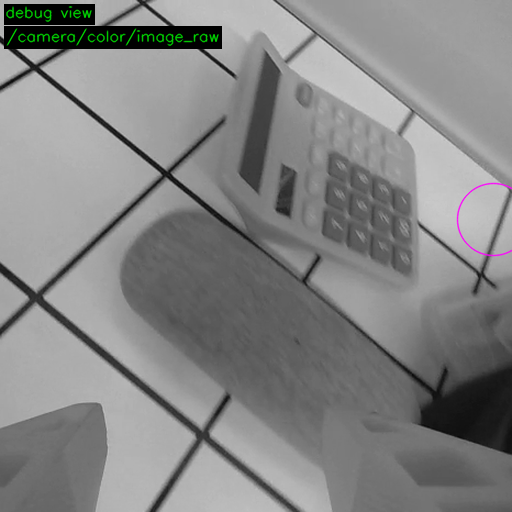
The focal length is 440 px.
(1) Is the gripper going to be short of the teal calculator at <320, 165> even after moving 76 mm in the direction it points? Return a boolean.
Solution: true
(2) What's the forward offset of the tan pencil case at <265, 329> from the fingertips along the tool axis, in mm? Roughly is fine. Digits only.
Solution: 87
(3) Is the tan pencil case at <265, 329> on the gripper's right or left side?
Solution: right
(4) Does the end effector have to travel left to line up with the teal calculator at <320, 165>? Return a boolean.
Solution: false
